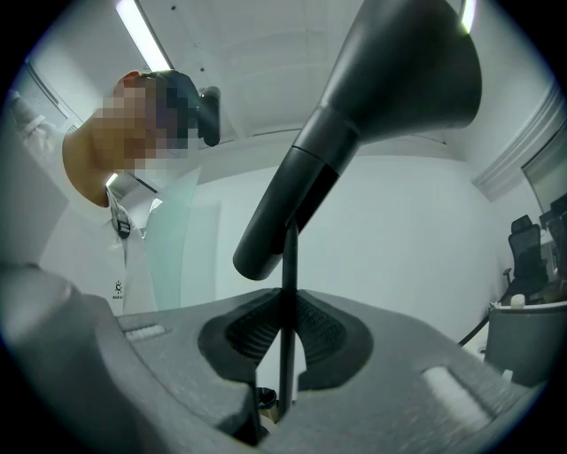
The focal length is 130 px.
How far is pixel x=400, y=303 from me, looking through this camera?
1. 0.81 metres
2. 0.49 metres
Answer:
1
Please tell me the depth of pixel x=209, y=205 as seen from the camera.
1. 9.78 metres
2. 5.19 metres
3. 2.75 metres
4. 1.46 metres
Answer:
4
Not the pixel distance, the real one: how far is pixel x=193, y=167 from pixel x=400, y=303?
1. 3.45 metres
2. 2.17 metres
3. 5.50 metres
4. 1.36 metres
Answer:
1
